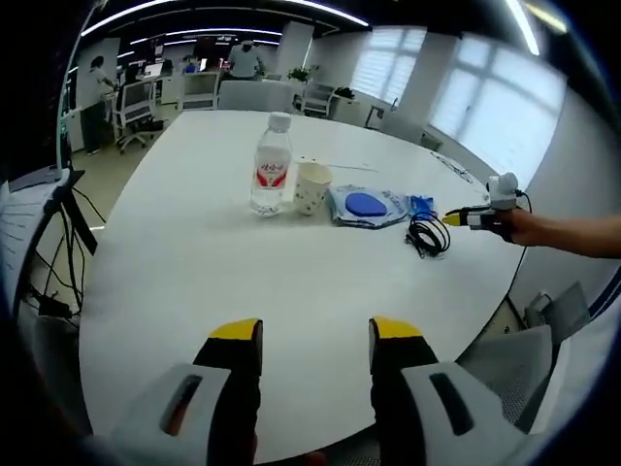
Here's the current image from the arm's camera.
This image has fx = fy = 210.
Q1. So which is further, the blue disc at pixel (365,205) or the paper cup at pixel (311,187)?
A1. blue disc

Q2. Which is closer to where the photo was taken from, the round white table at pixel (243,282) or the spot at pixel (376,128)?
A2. round white table at pixel (243,282)

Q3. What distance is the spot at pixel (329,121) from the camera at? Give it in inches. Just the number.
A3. 41.0

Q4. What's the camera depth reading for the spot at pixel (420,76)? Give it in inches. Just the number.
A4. 85.9

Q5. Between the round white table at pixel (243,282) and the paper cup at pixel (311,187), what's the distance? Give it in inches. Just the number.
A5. 7.3

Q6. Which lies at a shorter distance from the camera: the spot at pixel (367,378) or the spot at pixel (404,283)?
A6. spot at pixel (367,378)

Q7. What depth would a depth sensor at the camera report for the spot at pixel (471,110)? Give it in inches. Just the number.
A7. 67.0

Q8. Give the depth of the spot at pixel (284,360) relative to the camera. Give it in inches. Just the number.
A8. 7.7

